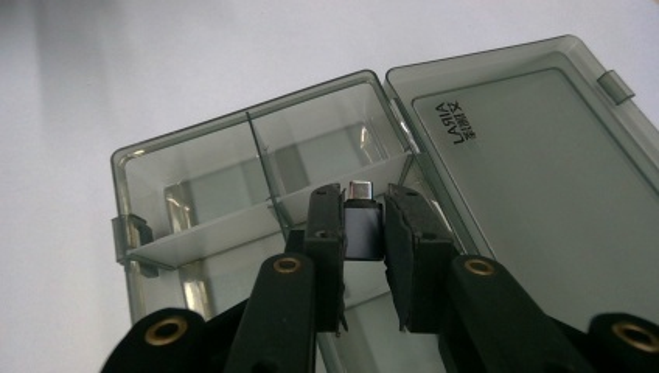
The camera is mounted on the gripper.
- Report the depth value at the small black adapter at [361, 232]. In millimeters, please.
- 89 mm.
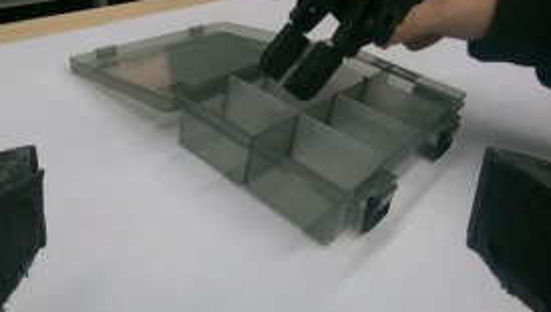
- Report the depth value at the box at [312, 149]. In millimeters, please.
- 294 mm.
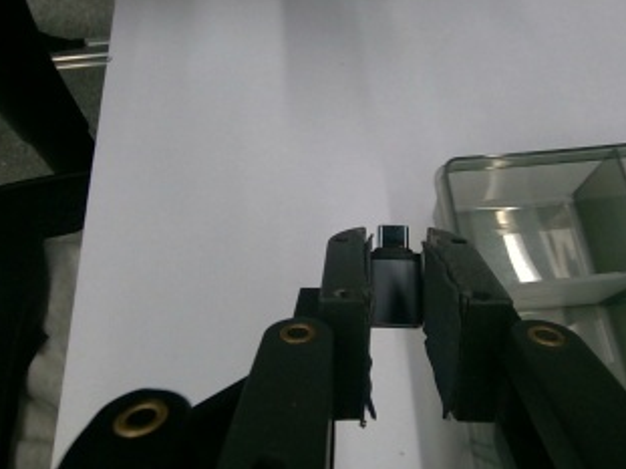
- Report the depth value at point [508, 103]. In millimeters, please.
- 211 mm.
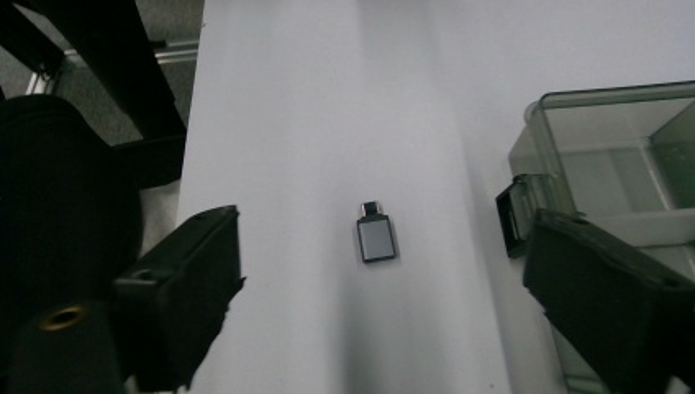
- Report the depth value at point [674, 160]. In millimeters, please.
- 149 mm.
